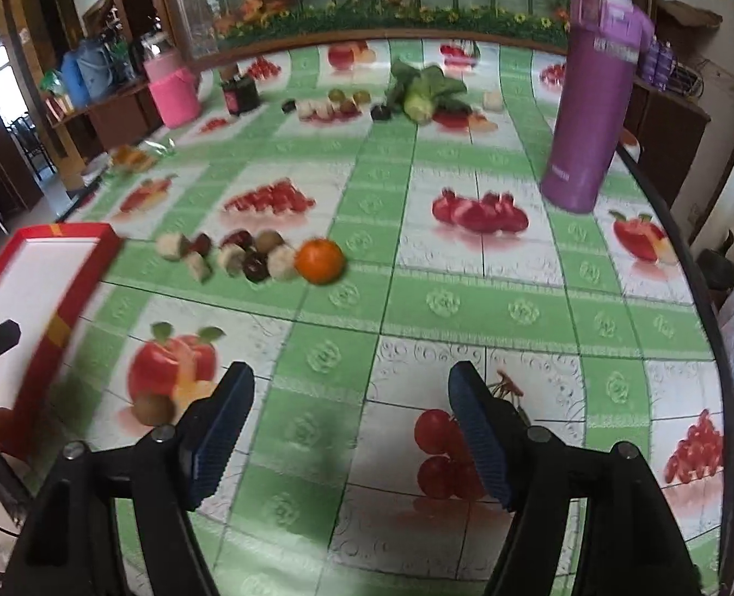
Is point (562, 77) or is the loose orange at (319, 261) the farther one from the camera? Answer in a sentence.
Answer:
Measured from the camera, the farther of point (562, 77) and the loose orange at (319, 261) is point (562, 77).
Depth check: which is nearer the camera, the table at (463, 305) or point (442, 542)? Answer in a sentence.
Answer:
Of the two, the table at (463, 305) and point (442, 542), the one nearest the camera is point (442, 542).
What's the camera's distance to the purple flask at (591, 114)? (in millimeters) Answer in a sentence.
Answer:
The purple flask at (591, 114) appears at a camera distance of 196 mm.
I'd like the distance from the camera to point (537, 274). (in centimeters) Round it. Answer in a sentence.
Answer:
Point (537, 274) is at a depth of 23 cm.
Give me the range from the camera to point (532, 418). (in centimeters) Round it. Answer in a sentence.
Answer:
Relative to the camera, point (532, 418) sits at a depth of 17 cm.
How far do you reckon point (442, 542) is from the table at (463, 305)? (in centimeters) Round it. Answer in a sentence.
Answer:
A string stretched from point (442, 542) to the table at (463, 305) would measure 15 cm.
